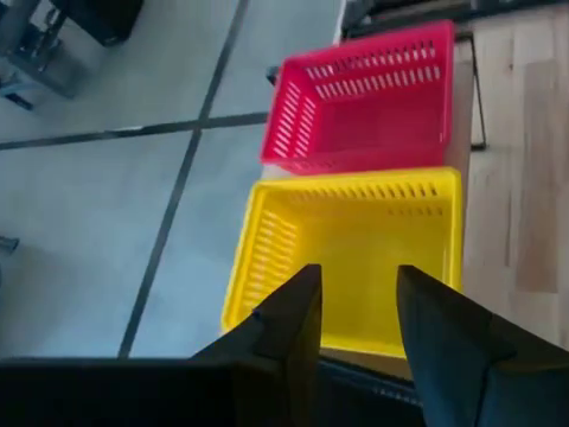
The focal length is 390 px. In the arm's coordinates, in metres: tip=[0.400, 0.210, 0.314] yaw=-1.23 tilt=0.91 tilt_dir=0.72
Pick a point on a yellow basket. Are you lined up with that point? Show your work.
Yellow basket: at (358, 254)
Going straight down, the gripper lands at: (486, 373)
Error right in the image ≈ -0.067 m
Error up in the image ≈ 0.079 m
Image right, in the arm's axes = (cos(yaw), sin(yaw)) = (cos(-1.23), sin(-1.23)) = (0.334, -0.942)
Image up, in the arm's axes = (-sin(yaw), cos(yaw)) = (0.942, 0.334)
Move = error right × image right + error up × image up = -0.067 × (0.334, -0.942) + 0.079 × (0.942, 0.334) = (0.052, 0.090) m
New position = tip + move = (0.400, 0.210) + (0.052, 0.090) = (0.452, 0.300) m
Distance to move = √(0.052² + 0.090²) = 0.104 m
Lined up (within 0.02 m)? 0.104 ≥ 0.02, so no
